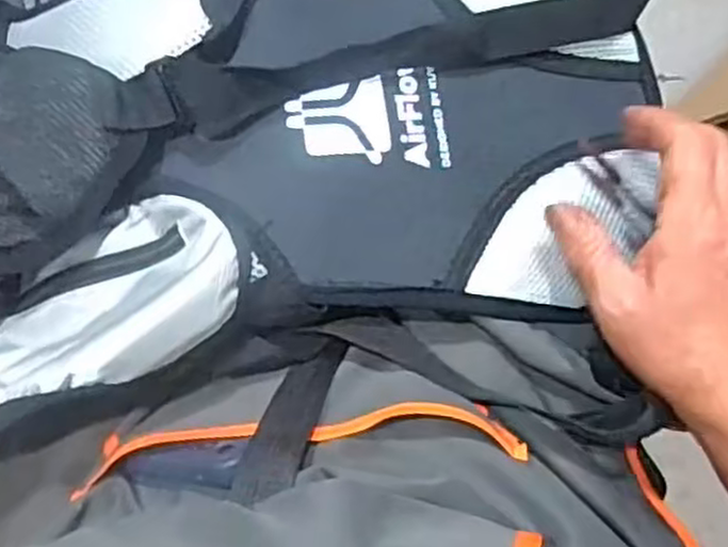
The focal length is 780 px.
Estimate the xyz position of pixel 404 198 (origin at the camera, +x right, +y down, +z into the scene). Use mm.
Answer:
(18, -38, 388)

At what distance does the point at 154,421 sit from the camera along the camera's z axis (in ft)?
1.222

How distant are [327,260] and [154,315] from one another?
9.0 centimetres

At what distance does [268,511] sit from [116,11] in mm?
291

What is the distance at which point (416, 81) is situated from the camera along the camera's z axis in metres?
0.401

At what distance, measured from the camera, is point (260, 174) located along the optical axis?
0.372 meters

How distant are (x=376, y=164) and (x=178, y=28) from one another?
133mm

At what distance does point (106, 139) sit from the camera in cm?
34.3

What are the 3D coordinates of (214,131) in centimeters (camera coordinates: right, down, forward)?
(-7.5, -7.0, 37.5)

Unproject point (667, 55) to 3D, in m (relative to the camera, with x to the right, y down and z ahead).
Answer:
(0.358, -0.263, 0.968)

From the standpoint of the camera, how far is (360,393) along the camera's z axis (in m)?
0.363

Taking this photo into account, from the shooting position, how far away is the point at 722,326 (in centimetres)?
34.5

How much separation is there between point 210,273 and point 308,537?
0.128 metres

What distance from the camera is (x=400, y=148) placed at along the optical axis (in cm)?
39.0

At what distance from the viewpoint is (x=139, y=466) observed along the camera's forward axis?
1.138 feet

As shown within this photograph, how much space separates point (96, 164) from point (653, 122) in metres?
0.252

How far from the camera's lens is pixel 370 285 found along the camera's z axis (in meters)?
0.377
